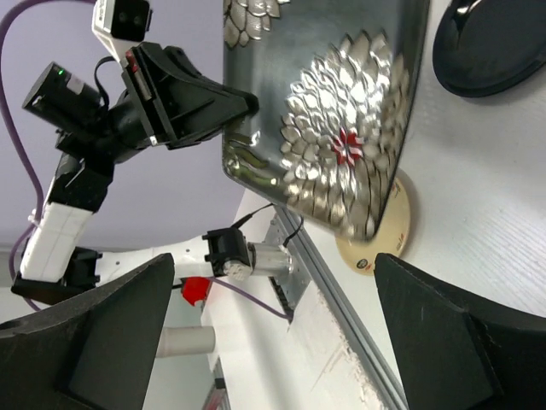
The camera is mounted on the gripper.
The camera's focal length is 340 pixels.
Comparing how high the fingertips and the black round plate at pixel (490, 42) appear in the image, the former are lower.
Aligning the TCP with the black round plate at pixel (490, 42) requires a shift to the right.
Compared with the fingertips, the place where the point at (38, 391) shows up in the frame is lower.
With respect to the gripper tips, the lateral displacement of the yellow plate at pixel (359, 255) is 12 cm right.
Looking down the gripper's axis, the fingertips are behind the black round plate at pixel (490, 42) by 28 cm.
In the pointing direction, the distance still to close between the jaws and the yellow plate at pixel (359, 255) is 19 cm.
